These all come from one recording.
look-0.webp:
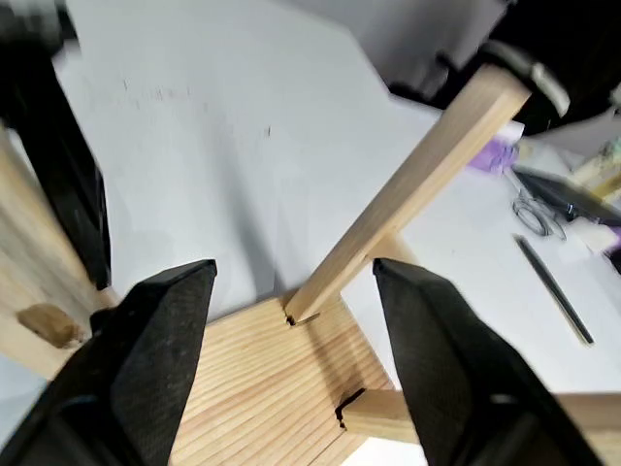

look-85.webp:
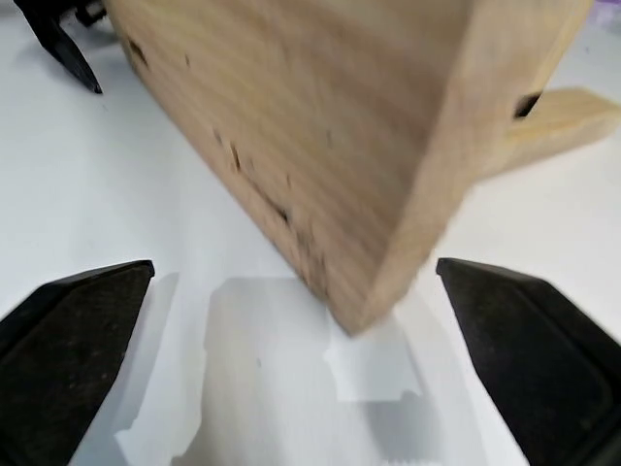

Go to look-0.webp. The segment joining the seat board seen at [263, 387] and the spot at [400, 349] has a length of 16.0 cm.
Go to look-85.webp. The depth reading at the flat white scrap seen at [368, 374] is 10.9 cm.
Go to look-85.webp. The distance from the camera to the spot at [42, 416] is 5.7 cm.
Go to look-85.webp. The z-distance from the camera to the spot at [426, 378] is 11.0 cm.
